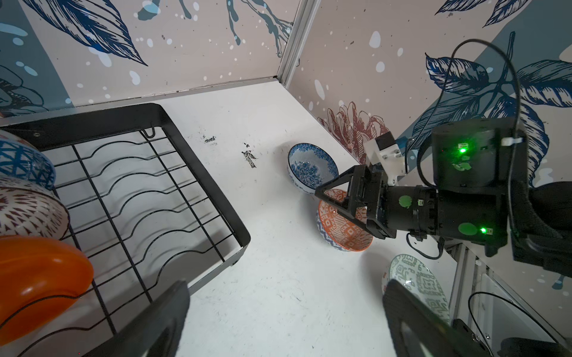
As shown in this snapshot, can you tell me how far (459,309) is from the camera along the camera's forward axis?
41.5 cm

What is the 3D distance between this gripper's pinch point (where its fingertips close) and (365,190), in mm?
211

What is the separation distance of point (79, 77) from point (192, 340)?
463 mm

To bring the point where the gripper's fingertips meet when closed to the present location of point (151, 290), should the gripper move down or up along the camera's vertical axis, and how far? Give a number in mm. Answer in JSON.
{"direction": "down", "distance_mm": 82}

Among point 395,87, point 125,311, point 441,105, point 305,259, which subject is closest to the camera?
point 125,311

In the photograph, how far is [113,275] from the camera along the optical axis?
0.240m

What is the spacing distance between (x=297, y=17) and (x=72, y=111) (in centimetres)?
59.3

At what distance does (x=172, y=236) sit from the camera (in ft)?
0.938

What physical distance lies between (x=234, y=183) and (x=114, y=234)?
190 millimetres

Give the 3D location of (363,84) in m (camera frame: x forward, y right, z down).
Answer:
(0.564, 0.221, -0.237)

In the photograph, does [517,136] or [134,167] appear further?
[134,167]

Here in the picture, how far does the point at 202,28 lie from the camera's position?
461 millimetres

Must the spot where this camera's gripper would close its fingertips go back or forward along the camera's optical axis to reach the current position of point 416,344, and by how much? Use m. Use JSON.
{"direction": "back", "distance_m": 0.017}

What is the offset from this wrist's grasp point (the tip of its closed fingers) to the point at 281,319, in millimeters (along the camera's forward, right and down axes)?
(200, -5, 148)

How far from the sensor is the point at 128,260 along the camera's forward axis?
253 millimetres

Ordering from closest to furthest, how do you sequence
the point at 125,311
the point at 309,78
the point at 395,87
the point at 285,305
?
1. the point at 125,311
2. the point at 285,305
3. the point at 395,87
4. the point at 309,78

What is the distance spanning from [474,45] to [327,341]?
569mm

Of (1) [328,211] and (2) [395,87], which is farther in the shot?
(2) [395,87]

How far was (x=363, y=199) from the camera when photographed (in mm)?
267

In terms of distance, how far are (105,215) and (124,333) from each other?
0.279 meters

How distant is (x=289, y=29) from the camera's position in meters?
0.623

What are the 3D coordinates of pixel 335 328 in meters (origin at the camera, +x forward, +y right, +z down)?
(0.313, 0.078, 0.225)

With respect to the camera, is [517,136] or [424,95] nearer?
[517,136]

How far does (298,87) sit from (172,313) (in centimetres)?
73.8

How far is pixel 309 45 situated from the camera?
25.10 inches

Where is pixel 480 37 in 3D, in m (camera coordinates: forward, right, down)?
(0.384, 0.374, -0.246)

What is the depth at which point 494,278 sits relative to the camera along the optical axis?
1.654 ft
